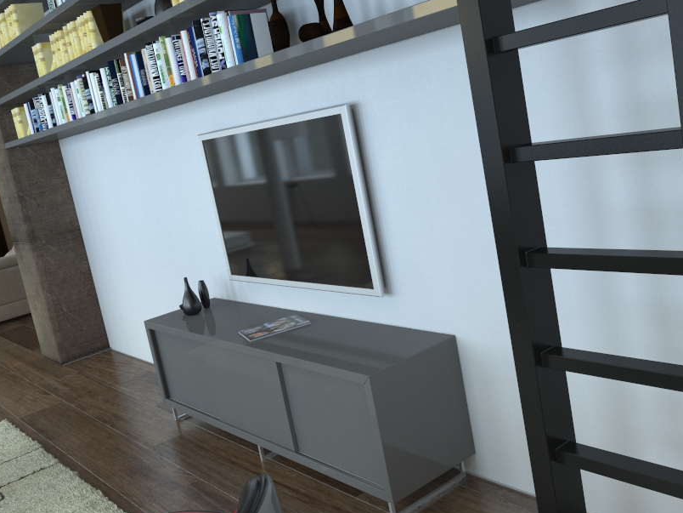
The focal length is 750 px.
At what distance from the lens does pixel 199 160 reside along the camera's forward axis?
13.9 feet

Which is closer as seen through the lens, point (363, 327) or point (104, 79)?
point (363, 327)

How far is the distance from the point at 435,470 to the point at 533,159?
1.52m

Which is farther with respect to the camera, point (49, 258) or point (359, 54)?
point (49, 258)

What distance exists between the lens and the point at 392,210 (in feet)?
9.97

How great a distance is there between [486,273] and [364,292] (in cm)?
67

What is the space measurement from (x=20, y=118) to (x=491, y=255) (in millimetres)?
4095

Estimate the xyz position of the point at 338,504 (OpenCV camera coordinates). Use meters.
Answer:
(-0.01, 1.00, 3.07)

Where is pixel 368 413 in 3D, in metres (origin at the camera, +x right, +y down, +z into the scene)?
(0.10, 0.58, 2.81)

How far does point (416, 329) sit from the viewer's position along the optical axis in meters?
3.12

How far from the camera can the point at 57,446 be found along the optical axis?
4331 mm

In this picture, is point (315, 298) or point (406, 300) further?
point (315, 298)

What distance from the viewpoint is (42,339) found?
248 inches

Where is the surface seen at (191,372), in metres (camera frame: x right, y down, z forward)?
(-0.79, 0.61, 4.02)

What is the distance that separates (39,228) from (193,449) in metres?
2.85

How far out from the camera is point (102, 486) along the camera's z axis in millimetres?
3686

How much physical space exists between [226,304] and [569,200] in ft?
7.85

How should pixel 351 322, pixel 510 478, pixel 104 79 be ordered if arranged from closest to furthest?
pixel 510 478
pixel 351 322
pixel 104 79

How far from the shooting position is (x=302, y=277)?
11.8ft

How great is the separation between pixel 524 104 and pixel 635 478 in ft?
3.13

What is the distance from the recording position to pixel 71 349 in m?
6.11

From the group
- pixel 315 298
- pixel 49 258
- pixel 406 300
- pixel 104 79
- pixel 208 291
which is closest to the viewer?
pixel 406 300

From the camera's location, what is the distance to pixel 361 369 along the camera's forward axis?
109 inches
